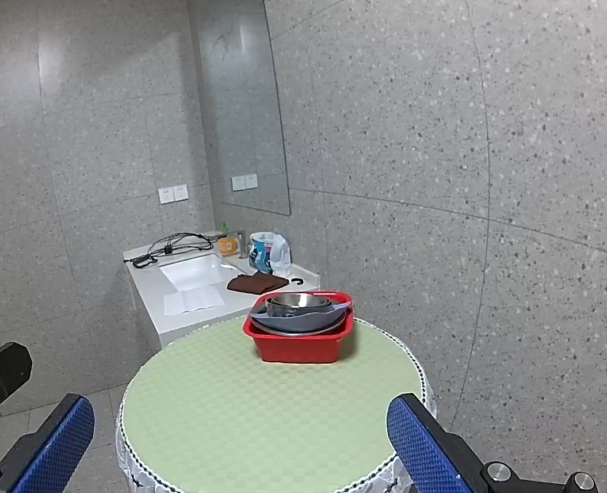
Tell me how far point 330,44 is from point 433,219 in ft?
1.909

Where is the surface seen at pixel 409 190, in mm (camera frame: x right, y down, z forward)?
(262, -140, 839)

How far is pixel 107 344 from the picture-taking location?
184.8 centimetres

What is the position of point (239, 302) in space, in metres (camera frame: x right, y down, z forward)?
(-0.220, 0.193, 1.189)

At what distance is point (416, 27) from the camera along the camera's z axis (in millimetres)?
672

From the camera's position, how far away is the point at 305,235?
1.298 m

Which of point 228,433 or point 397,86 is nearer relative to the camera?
point 228,433

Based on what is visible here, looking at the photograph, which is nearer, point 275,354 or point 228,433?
point 228,433

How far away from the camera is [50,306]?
64.22 inches

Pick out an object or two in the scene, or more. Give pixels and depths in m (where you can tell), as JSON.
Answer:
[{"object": "red plastic basin", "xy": [298, 346], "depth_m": 0.664}, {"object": "white sink counter", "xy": [199, 283], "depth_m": 1.429}, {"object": "steel bowl", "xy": [291, 302]}, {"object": "round table", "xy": [263, 421], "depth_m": 0.519}]

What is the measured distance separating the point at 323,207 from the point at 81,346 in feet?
5.467

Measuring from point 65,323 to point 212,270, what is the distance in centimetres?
102.0

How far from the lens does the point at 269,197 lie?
4.788ft

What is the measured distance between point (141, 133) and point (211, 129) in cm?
40.7

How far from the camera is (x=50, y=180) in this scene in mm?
1555

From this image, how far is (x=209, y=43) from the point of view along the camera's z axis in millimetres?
1635

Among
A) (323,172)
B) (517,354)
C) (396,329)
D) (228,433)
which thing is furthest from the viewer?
(323,172)

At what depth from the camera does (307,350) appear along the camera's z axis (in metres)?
0.664
